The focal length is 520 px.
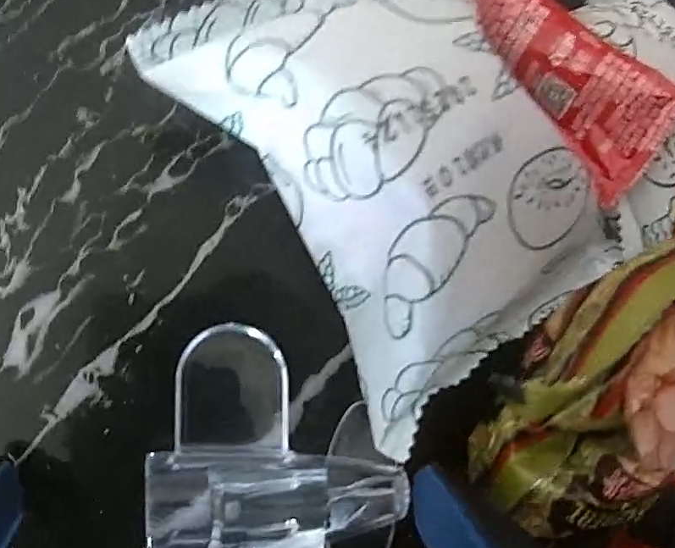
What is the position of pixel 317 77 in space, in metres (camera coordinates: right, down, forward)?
(-0.002, -0.033, 0.084)

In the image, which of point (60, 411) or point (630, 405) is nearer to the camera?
point (630, 405)

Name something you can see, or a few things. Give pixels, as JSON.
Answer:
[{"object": "clear plastic clip", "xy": [262, 511]}]

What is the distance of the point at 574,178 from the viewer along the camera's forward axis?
0.346 ft

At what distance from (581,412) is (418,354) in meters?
0.03

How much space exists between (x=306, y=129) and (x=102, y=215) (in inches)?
2.15

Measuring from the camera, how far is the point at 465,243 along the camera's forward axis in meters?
0.09

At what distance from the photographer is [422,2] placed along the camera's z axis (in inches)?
3.50

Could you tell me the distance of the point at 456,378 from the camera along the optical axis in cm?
10.0

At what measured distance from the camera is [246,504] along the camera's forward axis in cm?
9.5

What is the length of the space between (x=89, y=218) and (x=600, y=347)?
0.11m

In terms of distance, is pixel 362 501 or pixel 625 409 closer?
pixel 625 409

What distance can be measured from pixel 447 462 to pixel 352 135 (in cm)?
8.7

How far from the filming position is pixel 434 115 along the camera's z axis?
0.09m

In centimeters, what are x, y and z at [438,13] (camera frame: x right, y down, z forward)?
(2.1, -4.9, 8.9)

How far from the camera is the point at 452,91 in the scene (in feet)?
0.29

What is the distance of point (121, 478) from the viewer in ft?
0.34

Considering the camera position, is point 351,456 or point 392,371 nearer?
point 392,371
